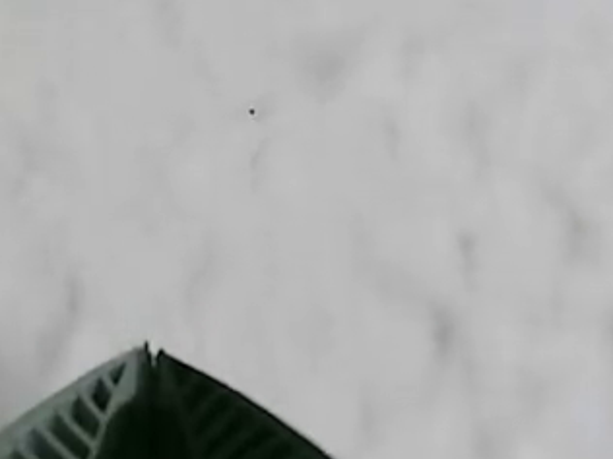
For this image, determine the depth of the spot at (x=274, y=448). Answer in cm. 10.6
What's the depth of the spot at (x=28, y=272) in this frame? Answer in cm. 18.2
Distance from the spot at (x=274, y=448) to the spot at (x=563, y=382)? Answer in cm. 9.4
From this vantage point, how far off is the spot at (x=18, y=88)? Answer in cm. 20.4
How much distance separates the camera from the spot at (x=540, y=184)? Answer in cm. 20.4
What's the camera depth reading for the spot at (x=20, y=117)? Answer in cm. 20.0
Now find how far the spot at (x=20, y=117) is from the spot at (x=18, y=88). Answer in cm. 0.9
